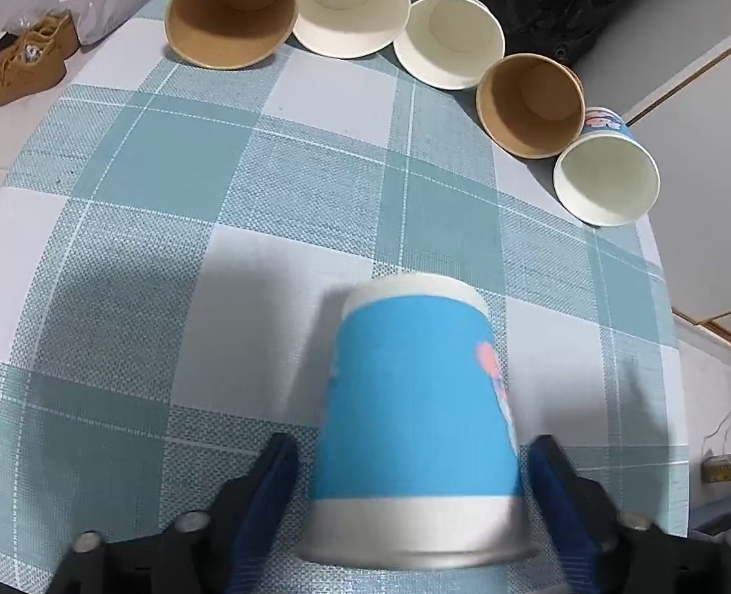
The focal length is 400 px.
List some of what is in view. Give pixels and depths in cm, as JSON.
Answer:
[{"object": "checked tablecloth", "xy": [168, 215], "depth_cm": 15.1}, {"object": "blue paper cup", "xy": [416, 420], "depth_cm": 9.5}]

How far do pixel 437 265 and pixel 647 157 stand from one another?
0.156 m

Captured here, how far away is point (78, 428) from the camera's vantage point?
0.108 meters

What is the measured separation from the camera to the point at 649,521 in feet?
0.192

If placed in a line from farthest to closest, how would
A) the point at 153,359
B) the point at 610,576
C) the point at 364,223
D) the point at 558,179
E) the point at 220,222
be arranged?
1. the point at 558,179
2. the point at 364,223
3. the point at 220,222
4. the point at 153,359
5. the point at 610,576

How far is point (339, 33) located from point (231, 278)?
0.596ft

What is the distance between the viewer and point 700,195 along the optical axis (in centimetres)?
43.3

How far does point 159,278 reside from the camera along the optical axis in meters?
0.140

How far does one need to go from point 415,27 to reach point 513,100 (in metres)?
0.090

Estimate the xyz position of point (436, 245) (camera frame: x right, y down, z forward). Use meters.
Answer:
(0.034, -0.026, 0.191)

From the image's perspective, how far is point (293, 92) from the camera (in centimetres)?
20.1

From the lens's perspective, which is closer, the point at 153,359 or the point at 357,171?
the point at 153,359

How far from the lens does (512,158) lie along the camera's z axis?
24.4 centimetres

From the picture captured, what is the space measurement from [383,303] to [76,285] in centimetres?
12.1

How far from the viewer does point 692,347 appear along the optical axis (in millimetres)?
994

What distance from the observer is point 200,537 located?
0.214 ft

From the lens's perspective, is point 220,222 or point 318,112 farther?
point 318,112

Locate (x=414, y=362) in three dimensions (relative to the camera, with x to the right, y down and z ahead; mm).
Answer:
(13, 18, 105)
